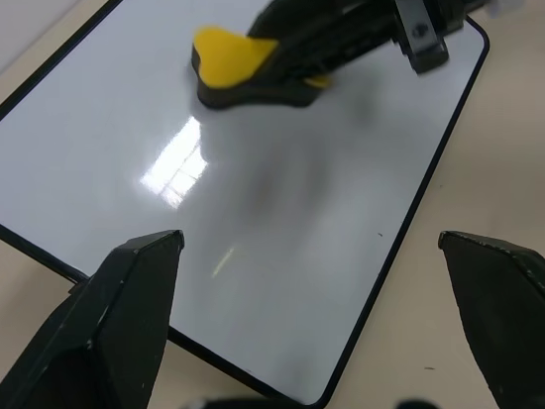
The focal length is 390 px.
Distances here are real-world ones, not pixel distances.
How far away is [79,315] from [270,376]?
0.442ft

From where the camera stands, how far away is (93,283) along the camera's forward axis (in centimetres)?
6.9

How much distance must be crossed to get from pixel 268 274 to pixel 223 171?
0.06m

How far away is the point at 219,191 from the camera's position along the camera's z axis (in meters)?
0.20

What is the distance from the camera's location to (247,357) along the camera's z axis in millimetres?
179

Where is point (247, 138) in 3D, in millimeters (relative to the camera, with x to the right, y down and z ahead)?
(-13, -35, 205)

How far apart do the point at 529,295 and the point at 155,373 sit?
7.4 centimetres

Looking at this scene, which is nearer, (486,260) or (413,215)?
(486,260)

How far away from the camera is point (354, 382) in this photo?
0.621 ft

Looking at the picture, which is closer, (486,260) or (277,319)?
(486,260)

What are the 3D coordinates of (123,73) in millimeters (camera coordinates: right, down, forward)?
(-72, -64, 191)

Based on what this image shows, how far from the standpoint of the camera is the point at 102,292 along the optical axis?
0.07 m

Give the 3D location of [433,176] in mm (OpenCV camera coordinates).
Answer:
(100, -17, 239)

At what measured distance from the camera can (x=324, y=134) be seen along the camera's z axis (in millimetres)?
218

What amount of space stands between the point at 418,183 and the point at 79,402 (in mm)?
212

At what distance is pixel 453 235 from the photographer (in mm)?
101

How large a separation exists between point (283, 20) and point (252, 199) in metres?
0.09

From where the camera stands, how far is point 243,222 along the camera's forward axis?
0.643ft

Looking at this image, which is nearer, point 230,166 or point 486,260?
point 486,260

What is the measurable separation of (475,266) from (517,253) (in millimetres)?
13

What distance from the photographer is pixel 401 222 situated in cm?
22.1
